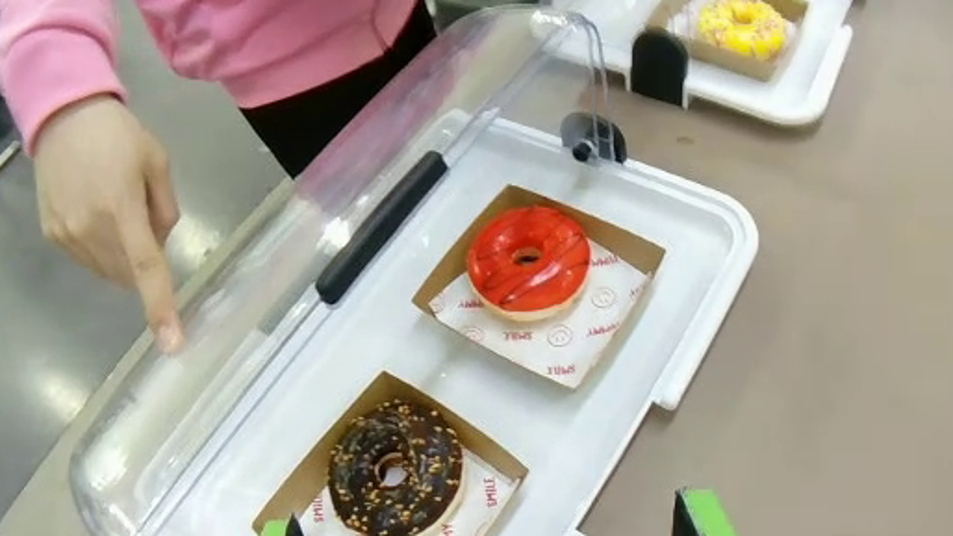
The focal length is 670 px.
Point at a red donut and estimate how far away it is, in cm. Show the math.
Pixel: (529, 258)
Opposite edges: (468, 263), (588, 263)
Span in the image = 588 - 468 = 120 px
Real span ≈ 8.8 cm
Distance = focal length * real span / span in the image = 670 * 8.8 / 120 = 49.1 cm
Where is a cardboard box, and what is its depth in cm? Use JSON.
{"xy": [301, 488], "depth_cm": 44.2}
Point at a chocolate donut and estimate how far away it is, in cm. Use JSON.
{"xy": [405, 434], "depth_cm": 42.8}
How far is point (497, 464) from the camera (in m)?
0.436
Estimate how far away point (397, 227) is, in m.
0.323
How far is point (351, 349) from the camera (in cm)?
51.5
